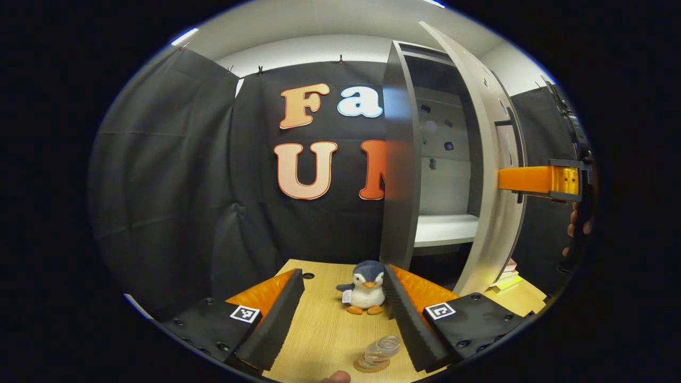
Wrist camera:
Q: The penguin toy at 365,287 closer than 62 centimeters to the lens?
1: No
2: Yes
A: 2
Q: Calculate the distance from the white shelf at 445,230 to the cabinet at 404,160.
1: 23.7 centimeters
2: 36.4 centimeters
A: 1
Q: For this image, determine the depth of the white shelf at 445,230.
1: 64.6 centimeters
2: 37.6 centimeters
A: 2
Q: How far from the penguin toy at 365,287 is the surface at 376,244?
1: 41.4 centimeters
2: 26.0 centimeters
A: 1
